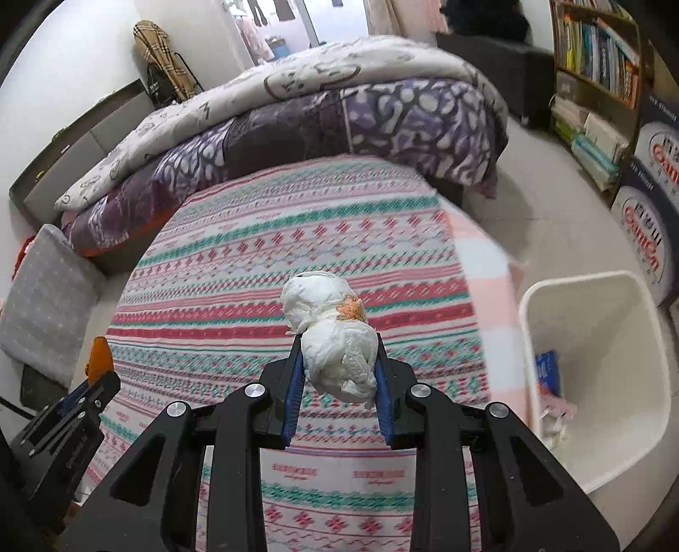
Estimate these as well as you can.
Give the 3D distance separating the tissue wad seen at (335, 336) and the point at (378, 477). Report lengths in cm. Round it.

15 centimetres

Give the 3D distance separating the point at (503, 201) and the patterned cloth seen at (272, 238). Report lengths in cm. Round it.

65 centimetres

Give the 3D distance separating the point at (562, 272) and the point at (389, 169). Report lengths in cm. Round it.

49 centimetres

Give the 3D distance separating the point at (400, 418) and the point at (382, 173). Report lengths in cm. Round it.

37 centimetres

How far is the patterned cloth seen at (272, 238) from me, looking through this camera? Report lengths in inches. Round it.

13 inches

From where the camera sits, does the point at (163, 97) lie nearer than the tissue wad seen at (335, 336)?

no

